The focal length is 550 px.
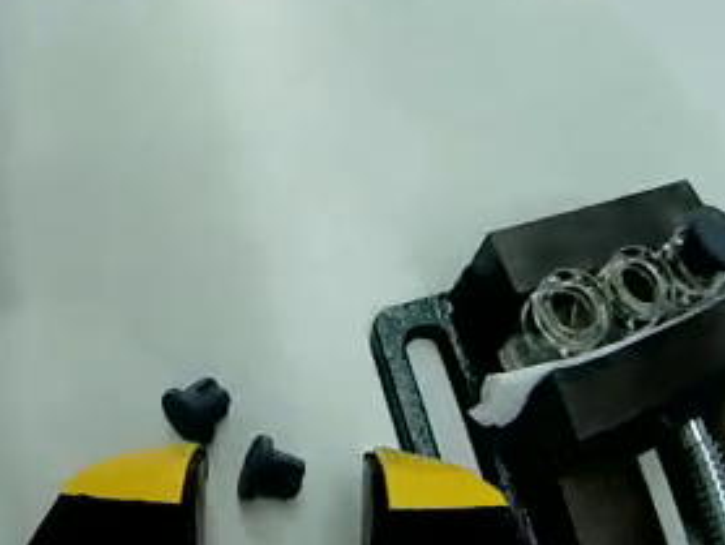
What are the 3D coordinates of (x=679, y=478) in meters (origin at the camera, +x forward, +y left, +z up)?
(0.119, -0.083, -0.055)

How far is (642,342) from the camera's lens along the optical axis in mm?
122

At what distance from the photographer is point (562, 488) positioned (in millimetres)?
121

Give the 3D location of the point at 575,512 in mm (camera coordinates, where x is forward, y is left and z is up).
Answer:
(118, -52, -58)

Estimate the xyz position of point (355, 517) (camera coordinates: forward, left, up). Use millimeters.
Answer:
(141, 0, -67)

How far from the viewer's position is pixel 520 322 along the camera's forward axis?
0.128 meters

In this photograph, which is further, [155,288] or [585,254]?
[155,288]

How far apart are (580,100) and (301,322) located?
6.35 inches

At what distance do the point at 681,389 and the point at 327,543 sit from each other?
97 millimetres

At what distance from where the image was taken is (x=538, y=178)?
20.5cm

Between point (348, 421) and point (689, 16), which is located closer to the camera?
point (348, 421)

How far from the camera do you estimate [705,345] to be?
0.122 meters

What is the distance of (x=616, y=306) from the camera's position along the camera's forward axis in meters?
0.122

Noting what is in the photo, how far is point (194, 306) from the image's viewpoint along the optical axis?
0.559ft

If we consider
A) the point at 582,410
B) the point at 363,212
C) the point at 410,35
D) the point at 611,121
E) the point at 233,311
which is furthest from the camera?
the point at 410,35

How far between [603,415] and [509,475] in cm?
3.8

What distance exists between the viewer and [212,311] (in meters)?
0.170

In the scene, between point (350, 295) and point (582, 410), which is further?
point (350, 295)

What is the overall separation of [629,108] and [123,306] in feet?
0.752

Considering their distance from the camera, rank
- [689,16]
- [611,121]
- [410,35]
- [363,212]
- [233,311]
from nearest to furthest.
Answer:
[233,311], [363,212], [611,121], [410,35], [689,16]

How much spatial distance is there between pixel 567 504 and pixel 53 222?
0.191 meters

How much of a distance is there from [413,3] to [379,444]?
0.220 metres

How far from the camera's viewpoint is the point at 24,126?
20.8cm
